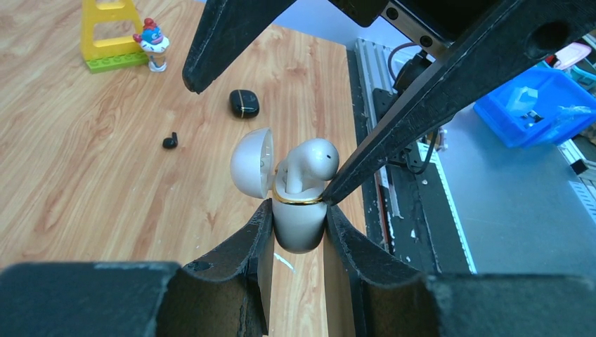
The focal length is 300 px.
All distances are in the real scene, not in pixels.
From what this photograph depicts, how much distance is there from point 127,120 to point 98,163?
0.077 meters

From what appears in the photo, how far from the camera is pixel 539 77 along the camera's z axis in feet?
2.330

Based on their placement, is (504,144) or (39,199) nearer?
(39,199)

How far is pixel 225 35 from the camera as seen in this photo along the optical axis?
10.6 cm

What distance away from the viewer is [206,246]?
1.109 ft

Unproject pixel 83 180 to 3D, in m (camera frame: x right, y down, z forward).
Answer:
(-0.249, 0.010, 0.341)

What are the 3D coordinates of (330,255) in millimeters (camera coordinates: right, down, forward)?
(10, 30, 109)

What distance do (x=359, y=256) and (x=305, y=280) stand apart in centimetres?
28.4

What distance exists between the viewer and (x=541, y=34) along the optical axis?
79 millimetres

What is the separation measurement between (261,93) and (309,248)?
17.31 inches

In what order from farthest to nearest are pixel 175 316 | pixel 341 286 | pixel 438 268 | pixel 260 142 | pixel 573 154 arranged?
pixel 573 154
pixel 438 268
pixel 260 142
pixel 341 286
pixel 175 316

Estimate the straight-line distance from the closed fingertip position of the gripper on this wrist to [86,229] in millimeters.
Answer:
279

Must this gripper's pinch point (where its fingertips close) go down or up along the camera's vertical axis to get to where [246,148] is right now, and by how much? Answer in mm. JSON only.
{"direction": "up", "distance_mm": 26}

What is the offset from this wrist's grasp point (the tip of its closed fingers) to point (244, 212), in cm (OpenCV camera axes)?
(-7.2, 3.4, 22.9)

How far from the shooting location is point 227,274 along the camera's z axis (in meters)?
0.067

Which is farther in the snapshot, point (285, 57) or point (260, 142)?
point (285, 57)

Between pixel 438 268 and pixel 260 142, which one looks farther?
pixel 438 268

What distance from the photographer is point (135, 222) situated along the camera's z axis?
1.084ft

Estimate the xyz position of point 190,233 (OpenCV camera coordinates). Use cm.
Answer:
(-12.7, 7.0, 34.2)

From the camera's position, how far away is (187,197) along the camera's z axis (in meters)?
0.366

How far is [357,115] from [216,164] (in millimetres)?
290

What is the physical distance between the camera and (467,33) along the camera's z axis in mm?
89

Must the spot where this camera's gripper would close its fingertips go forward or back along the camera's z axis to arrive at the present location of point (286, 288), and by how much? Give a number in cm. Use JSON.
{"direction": "forward", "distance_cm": 18.8}

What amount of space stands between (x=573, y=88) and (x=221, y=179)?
0.817 metres

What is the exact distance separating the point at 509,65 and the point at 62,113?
0.476 meters

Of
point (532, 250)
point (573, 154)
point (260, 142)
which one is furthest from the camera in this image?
point (573, 154)

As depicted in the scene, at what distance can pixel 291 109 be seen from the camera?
1.713ft
